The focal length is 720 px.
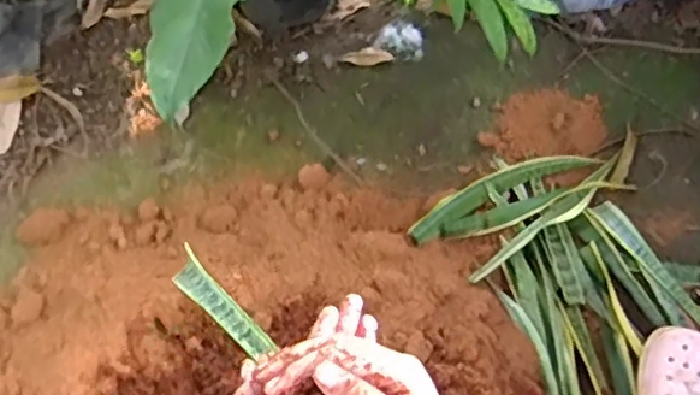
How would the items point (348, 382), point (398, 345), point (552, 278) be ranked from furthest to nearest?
1. point (552, 278)
2. point (398, 345)
3. point (348, 382)

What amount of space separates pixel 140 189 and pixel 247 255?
21.7 centimetres

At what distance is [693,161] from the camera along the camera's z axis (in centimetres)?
100.3

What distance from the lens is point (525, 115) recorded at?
3.469 feet

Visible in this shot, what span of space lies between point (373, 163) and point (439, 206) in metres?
0.129

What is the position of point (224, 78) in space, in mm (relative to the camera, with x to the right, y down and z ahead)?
(-194, -183, 1113)

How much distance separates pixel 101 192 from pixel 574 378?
26.55 inches

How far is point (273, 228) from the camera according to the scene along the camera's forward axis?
0.945 meters

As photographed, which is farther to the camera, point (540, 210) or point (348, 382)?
point (540, 210)

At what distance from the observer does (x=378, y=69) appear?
1.119m

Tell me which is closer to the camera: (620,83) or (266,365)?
(266,365)

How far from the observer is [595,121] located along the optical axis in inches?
41.58

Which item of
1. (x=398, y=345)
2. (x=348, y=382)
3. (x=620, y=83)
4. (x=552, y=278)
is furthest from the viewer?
(x=620, y=83)

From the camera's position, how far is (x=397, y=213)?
99.4 centimetres

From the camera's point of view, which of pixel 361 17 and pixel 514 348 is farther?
pixel 361 17

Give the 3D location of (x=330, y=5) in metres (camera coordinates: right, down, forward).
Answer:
(-0.032, -0.310, 1.169)

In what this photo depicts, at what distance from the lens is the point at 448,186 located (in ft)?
3.317

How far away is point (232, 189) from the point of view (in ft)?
3.300

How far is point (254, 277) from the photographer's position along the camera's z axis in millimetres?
867

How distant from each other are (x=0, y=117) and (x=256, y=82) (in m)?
0.379

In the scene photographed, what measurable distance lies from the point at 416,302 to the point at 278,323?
162mm

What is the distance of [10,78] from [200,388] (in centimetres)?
57.2

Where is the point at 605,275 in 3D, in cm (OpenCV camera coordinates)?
(32.3, 9.8, 92.0)
